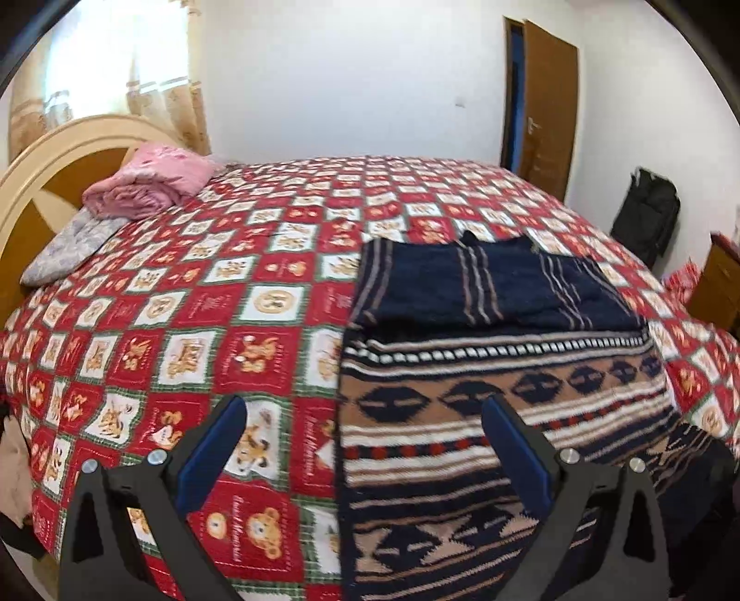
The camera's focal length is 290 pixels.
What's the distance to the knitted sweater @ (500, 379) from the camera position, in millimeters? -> roughly 228 mm
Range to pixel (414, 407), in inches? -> roughly 8.4 in
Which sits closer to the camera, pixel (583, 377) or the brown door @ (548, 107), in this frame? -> pixel (583, 377)
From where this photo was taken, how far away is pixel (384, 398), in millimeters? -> roughly 221 mm
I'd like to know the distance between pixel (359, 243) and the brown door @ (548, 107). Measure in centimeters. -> roughly 238.6 cm
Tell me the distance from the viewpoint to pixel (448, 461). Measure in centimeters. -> roughly 18.4 cm
